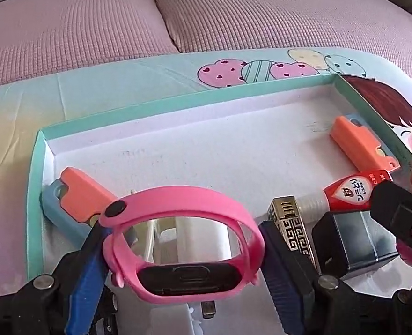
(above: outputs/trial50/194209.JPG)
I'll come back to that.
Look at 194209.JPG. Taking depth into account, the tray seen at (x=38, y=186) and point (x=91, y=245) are 12.1 cm apart.
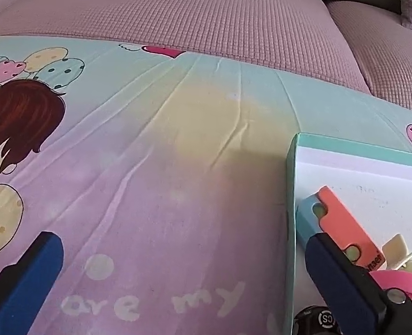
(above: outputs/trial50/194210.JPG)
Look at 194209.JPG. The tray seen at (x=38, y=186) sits 17.9 cm from the camera.
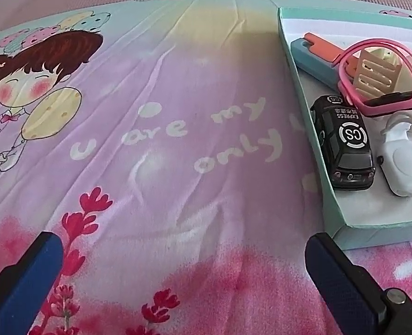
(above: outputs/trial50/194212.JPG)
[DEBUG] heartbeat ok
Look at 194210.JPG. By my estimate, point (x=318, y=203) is 18.0 cm from the camera.
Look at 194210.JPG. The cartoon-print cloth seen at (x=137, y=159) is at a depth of 21.4 cm.
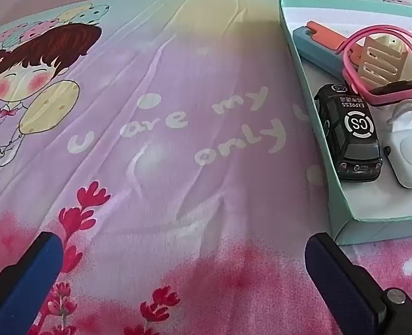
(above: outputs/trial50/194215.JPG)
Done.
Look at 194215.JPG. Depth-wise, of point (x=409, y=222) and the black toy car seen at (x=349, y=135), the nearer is point (x=409, y=222).
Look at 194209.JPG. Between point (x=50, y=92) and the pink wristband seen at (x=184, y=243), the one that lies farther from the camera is point (x=50, y=92).
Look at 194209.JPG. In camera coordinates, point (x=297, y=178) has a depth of 21.6 cm.
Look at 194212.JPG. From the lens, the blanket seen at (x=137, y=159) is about 19.1 cm away.
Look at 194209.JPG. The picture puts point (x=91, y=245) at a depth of 8.8 cm.
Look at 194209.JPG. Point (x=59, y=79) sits 29.1 cm from the camera.
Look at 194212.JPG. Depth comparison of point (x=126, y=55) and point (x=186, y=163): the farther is point (x=126, y=55).
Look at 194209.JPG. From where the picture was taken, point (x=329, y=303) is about 6.8 cm away.
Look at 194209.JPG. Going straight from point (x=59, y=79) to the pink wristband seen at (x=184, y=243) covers 25.9 cm.
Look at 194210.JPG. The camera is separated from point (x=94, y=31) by 36.3 cm.
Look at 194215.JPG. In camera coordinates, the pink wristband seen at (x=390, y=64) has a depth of 14.9 cm.
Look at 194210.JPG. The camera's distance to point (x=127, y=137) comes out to 22.6 cm.
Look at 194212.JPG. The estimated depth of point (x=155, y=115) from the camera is 21.5 cm.
